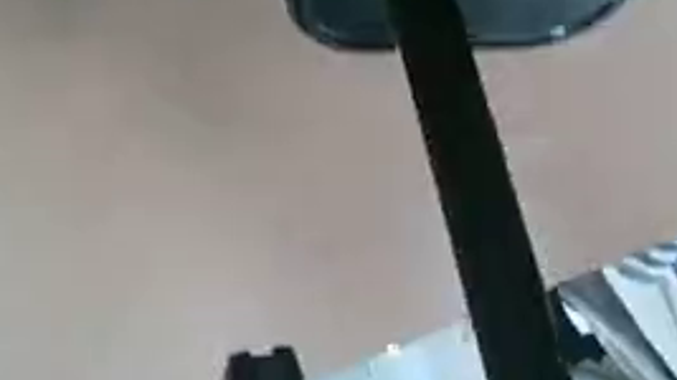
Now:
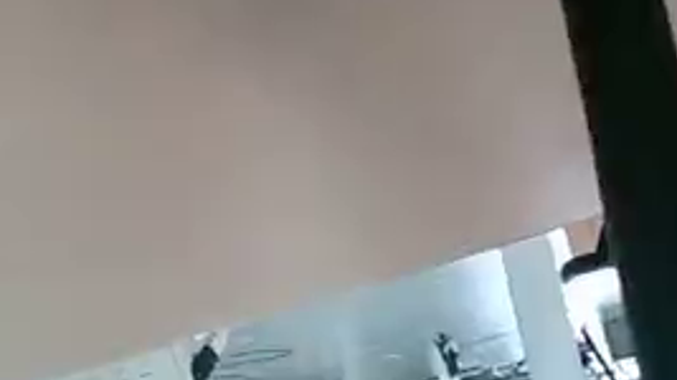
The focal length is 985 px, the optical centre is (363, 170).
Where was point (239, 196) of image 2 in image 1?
[174, 291]
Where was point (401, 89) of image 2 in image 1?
[311, 184]
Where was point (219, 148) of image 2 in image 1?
[155, 243]
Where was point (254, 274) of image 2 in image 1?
[190, 375]
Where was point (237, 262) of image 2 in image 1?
[173, 362]
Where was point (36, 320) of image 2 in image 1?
out of view
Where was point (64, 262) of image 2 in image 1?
[13, 363]
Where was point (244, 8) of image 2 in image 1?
[174, 113]
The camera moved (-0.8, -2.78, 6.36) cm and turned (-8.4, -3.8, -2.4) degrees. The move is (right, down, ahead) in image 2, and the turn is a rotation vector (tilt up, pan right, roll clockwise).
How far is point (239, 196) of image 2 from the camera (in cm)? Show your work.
Same point in image 1: (174, 291)
Lens distortion: small
Corrected for the turn = (174, 291) rotated by (8.4, 3.8, 2.4) degrees = (240, 139)
Parallax in y = 139 - 196 = -57 px
Pixels from centre = 139 - 170 = -31 px
Depth = (focal length × move down - pixels from centre × move ahead) / parallax = (985 × (-2.78) - (-31) × 6.36) / (-57) = (-2738.3 - (-197.16)) / (-57) = -2541.14 / (-57) = 44.6 cm
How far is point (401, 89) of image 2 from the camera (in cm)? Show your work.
Same point in image 1: (311, 184)
Lens distortion: small
Corrected for the turn = (311, 184) rotated by (8.4, 3.8, 2.4) degrees = (379, 38)
Parallax in y = 38 - 89 = -51 px
Pixels from centre = 38 - 170 = -132 px
Depth = (focal length × move down - pixels from centre × move ahead) / parallax = (985 × (-2.78) - (-132) × 6.36) / (-51) = (-2738.3 - (-839.52)) / (-51) = -1898.78 / (-51) = 37.2 cm
